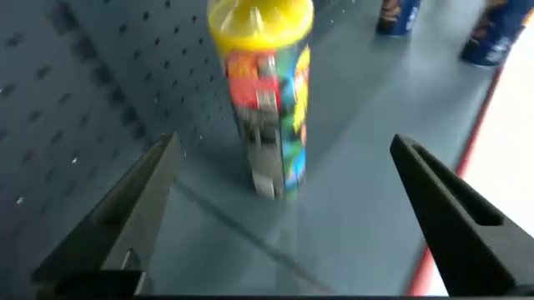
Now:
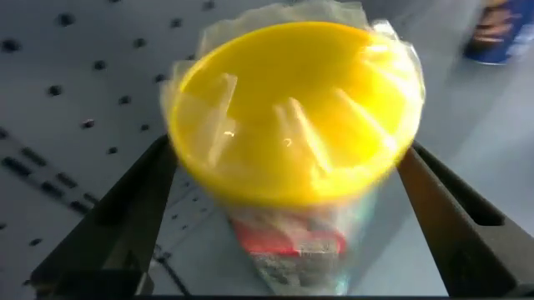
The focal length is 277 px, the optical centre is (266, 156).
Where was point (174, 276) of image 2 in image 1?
[184, 187]
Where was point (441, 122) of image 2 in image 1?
[364, 75]
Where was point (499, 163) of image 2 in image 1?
[400, 96]
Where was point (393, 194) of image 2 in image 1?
[334, 120]
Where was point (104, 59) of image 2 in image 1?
[145, 15]
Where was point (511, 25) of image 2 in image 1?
[399, 7]
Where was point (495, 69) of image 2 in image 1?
[398, 40]
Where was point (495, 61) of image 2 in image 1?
[398, 34]
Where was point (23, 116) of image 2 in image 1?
[100, 47]
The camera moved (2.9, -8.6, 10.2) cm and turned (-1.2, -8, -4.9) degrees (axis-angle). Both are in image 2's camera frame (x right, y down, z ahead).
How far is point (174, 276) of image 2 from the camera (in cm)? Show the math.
Same point in image 1: (184, 187)
Lens distortion: small
Corrected for the turn = (184, 187) rotated by (1.2, 8, 4.9) degrees = (223, 175)
Disparity in y = 175 − 276 = -101 px
Pixels from centre = 175 − 156 = 19 px
Depth = (focal length × move down − pixels from centre × move ahead) ÷ disparity = (277 × (-8.6) − 19 × 10.2) ÷ (-101) = (-2382.2 − 193.8) ÷ (-101) = -2576 ÷ (-101) = 25.5 cm
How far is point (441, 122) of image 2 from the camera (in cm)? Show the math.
Same point in image 1: (364, 75)
Lens distortion: small
Corrected for the turn = (364, 75) rotated by (1.2, 8, 4.9) degrees = (418, 74)
Disparity in y = 74 − 122 = -48 px
Pixels from centre = 74 − 156 = -82 px
Depth = (focal length × move down − pixels from centre × move ahead) ÷ disparity = (277 × (-8.6) − (-82) × 10.2) ÷ (-48) = (-2382.2 − (-836.4)) ÷ (-48) = -1545.8 ÷ (-48) = 32.2 cm
